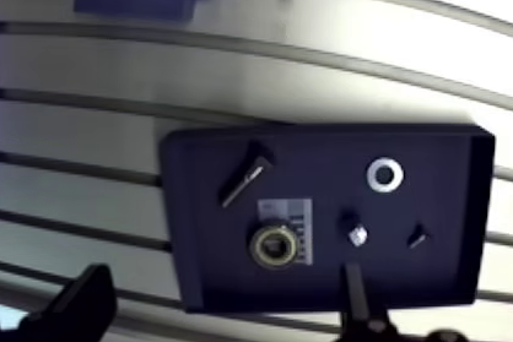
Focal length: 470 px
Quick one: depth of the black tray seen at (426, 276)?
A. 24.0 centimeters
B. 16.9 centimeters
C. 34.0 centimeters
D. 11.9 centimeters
C.
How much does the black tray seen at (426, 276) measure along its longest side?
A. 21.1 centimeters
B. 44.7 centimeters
A.
